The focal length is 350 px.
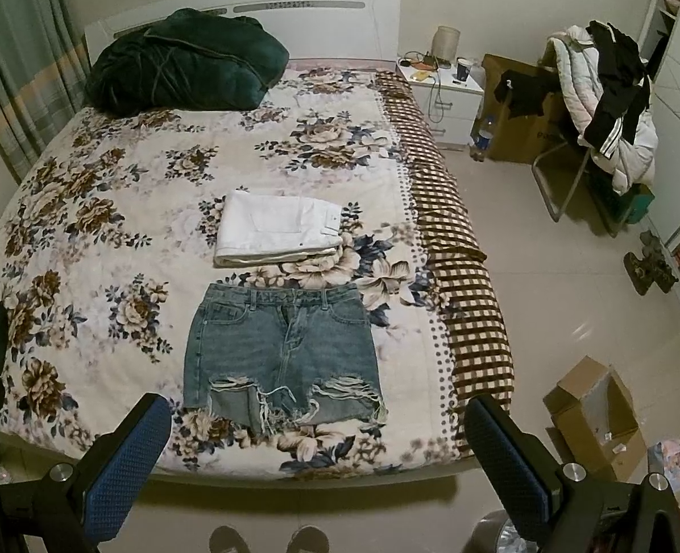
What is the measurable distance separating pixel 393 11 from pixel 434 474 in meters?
2.121

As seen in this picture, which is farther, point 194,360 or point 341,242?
point 341,242

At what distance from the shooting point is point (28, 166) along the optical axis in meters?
1.233

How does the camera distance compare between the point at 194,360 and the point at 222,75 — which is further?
the point at 222,75

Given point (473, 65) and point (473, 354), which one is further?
point (473, 65)

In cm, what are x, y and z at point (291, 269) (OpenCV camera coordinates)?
(-12.0, -1.8, 87.5)

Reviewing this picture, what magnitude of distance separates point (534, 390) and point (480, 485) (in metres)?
0.467

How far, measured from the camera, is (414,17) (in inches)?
63.08

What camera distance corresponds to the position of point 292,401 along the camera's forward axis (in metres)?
0.700

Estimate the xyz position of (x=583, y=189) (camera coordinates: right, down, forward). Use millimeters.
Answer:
(1767, -647, 2028)

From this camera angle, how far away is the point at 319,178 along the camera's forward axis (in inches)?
42.42

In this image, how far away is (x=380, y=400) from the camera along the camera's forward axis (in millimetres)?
712

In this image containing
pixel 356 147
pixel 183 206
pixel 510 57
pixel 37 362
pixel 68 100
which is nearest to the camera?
pixel 37 362

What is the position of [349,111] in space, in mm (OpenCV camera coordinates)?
(47, -685, 1346)

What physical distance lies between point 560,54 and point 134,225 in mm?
2204

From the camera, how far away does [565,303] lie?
1.501 meters

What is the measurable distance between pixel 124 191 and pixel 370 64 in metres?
1.472

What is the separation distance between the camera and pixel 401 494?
3.282 ft

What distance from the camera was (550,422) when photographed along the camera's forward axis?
45.56 inches

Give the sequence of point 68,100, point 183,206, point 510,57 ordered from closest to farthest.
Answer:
point 183,206 < point 68,100 < point 510,57

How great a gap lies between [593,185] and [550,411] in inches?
68.96

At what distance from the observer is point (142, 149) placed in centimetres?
116.0

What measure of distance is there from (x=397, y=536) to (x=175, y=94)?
75.64 inches
